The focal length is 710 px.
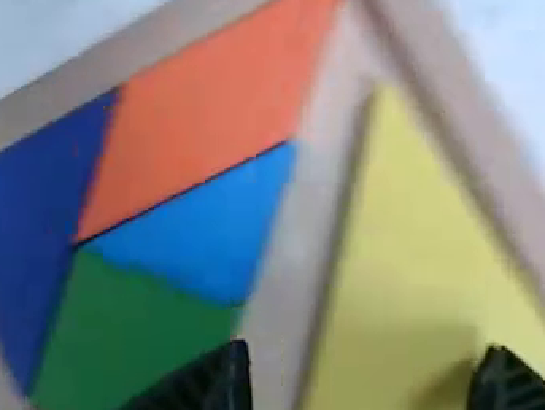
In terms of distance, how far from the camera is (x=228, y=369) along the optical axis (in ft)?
0.399

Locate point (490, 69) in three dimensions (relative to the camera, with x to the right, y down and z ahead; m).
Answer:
(0.042, -0.026, 0.138)

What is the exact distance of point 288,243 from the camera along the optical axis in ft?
0.498

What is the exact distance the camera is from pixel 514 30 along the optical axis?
13.7cm

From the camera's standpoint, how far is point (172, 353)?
5.95 inches

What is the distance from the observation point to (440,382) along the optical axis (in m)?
0.141

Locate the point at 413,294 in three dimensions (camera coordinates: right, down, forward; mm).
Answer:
(29, 18, 143)

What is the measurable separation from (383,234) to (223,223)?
34mm

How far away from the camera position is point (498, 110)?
13.8 cm

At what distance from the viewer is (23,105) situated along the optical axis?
161 mm

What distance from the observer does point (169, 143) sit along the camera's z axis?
0.154 meters

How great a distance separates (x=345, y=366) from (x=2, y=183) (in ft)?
0.280

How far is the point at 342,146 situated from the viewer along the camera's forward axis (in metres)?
0.149

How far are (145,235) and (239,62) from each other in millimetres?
41

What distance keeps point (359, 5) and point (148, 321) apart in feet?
0.258

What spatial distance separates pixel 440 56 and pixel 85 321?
0.303 ft

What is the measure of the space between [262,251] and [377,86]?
1.62 inches

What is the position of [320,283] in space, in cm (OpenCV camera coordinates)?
(1.0, 1.7, 15.0)
